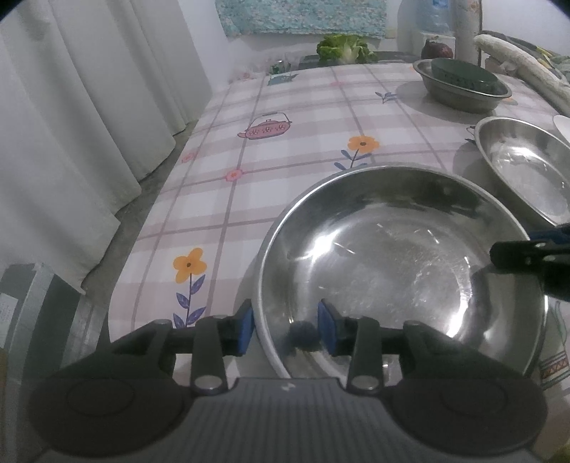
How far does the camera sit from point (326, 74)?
450 millimeters.
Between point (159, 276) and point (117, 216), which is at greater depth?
Point (117, 216).
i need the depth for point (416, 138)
272 millimeters.
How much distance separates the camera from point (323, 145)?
290 millimeters.
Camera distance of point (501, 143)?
229 millimeters.
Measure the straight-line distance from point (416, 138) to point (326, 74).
286 millimeters.
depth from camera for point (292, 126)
333 millimeters.
